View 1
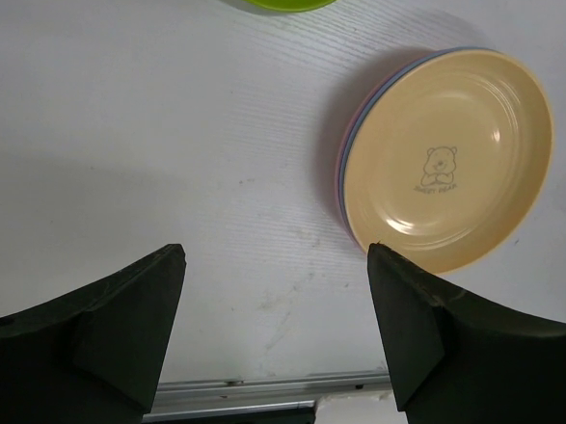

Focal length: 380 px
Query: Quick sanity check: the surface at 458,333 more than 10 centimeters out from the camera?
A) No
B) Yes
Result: A) No
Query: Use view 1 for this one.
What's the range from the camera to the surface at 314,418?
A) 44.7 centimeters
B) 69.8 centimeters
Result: A) 44.7 centimeters
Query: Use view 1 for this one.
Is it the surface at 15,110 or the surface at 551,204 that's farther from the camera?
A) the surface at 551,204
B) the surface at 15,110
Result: A) the surface at 551,204
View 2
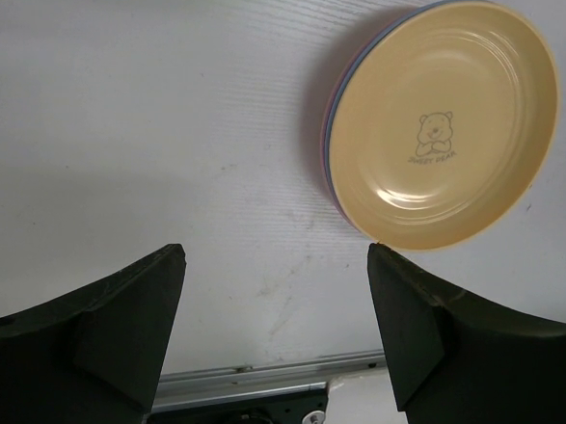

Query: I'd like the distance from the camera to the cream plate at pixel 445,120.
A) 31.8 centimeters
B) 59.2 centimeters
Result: A) 31.8 centimeters
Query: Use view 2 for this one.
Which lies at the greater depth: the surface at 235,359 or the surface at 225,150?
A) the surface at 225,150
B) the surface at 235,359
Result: B) the surface at 235,359
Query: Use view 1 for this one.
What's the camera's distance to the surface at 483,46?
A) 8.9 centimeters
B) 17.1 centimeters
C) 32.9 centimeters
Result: C) 32.9 centimeters
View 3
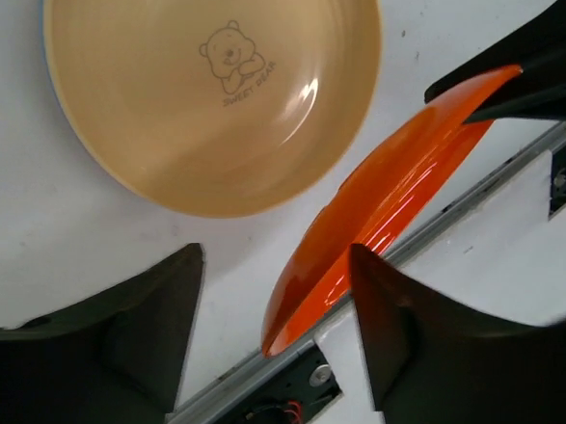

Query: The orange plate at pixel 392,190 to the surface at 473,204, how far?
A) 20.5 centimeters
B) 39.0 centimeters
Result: B) 39.0 centimeters
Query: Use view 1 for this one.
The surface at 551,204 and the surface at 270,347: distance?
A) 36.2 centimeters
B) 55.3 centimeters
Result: A) 36.2 centimeters
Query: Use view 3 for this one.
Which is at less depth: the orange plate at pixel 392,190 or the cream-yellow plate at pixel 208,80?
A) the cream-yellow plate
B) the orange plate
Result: B) the orange plate
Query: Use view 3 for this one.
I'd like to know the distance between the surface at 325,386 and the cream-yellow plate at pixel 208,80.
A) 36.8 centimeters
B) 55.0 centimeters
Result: A) 36.8 centimeters
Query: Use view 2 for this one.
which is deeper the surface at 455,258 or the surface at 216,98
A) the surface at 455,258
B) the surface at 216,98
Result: A) the surface at 455,258
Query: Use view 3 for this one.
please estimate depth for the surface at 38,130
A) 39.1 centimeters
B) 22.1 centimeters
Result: B) 22.1 centimeters
